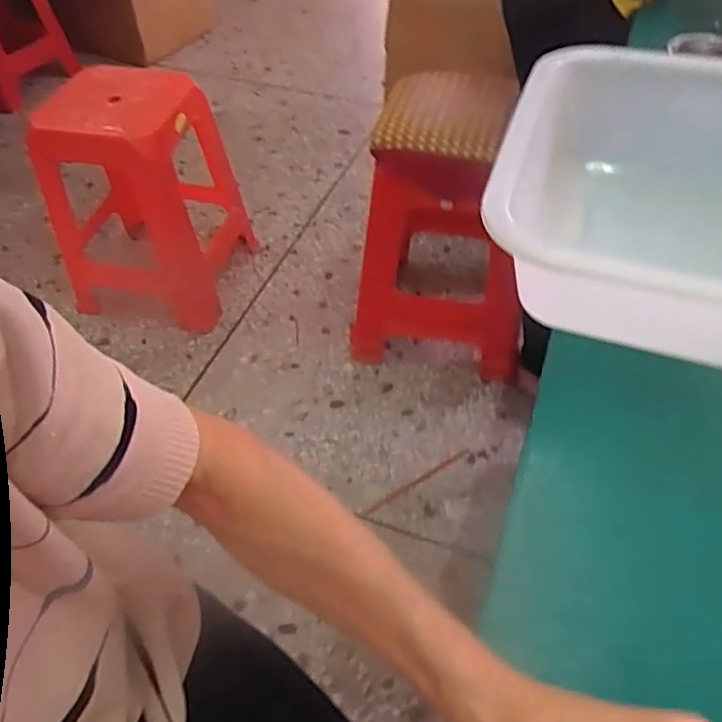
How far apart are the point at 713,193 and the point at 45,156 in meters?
1.218

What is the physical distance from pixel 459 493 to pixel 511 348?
339 mm

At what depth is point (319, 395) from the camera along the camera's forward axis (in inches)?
55.01

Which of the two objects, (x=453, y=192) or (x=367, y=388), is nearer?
(x=453, y=192)

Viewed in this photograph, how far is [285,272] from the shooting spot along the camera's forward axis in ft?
5.547

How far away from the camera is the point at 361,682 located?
1.009 meters

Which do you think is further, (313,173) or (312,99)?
(312,99)

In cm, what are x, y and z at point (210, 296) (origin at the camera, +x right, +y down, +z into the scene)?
(-36.7, -15.7, 151.7)

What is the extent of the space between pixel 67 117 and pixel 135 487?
122.4 centimetres

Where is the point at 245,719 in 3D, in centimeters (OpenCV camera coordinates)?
(-9.0, 28.1, 48.7)

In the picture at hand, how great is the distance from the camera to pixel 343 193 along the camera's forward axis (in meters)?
1.920

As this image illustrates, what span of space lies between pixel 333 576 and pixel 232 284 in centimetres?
143.9

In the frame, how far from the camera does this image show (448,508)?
1207 mm

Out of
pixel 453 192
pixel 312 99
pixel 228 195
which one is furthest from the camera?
pixel 312 99

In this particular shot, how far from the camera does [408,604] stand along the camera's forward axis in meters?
0.285

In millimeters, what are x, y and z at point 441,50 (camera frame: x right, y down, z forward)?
(165, -639, 1277)

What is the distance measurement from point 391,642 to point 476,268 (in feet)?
4.960

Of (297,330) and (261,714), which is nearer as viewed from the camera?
(261,714)

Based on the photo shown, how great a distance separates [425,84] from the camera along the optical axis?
4.143 ft

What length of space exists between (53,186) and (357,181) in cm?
92.4

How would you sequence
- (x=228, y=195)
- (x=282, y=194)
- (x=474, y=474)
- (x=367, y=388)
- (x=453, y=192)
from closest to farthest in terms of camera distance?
(x=453, y=192), (x=474, y=474), (x=367, y=388), (x=228, y=195), (x=282, y=194)

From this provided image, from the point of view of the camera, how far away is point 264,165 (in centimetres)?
204.4

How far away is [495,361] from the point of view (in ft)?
4.551
